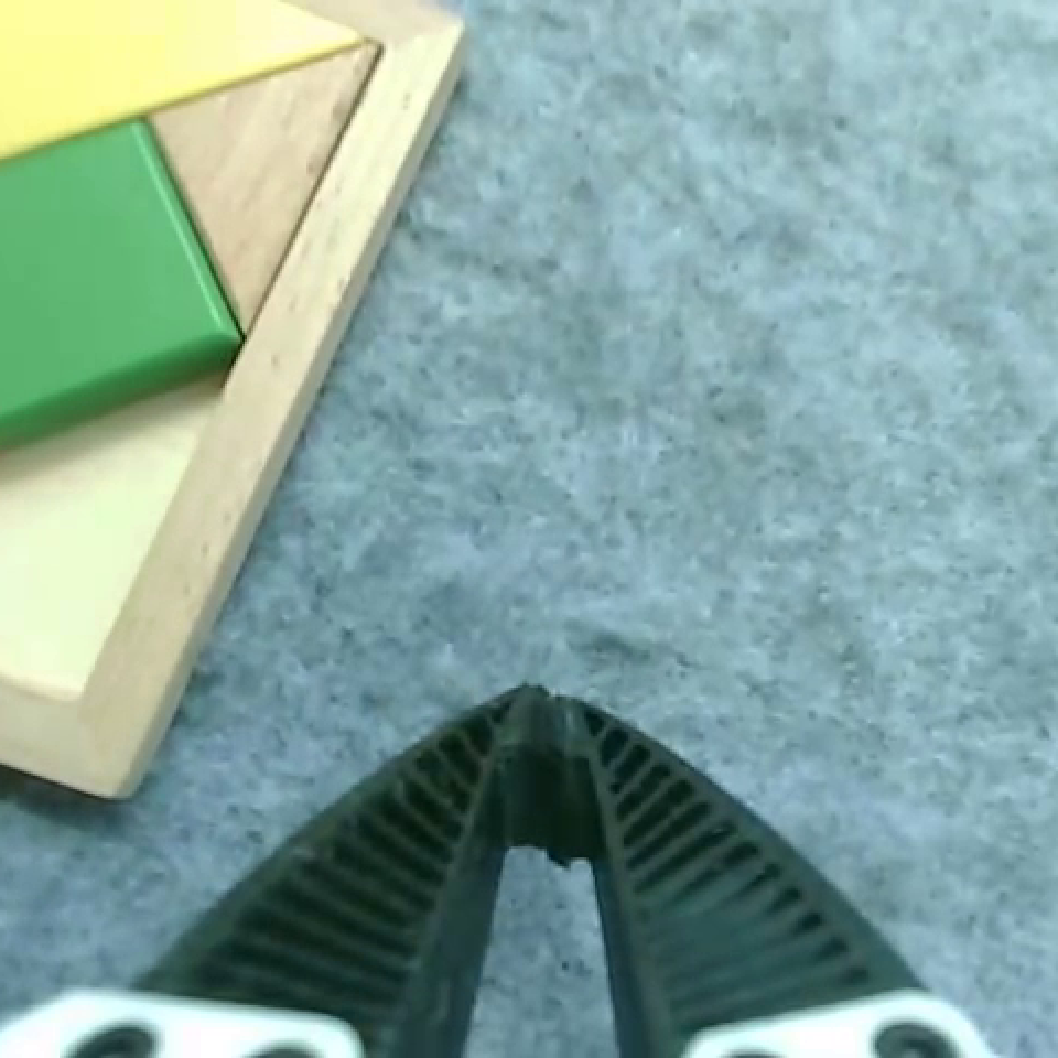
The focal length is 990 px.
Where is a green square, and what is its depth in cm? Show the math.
Position in the image: (71, 287)
Edge pixels: (22, 157), (116, 407)
Size in the image = √((116 - 22)² + (407 - 157)²) = 267 px
Actual size ≈ 3.6 cm
Distance = focal length × actual size / size in the image = 990 × 3.6 / 267 = 13.3 cm
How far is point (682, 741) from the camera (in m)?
0.142
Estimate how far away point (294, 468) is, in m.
0.142
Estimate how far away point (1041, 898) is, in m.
0.146
